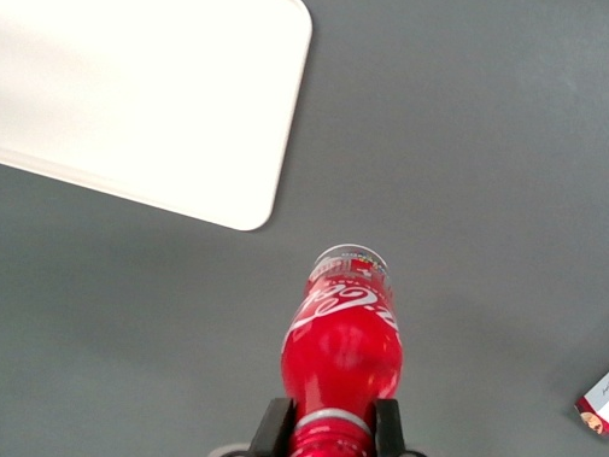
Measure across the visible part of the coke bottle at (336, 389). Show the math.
True size ≈ 4.0 cm
Opposite edges: (286, 389), (395, 391)
Apparent size = sqrt((395 - 286)^2 + (391 - 389)^2) = 109 px
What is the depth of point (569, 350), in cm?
59.9
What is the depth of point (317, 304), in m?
0.198
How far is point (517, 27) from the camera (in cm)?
49.6
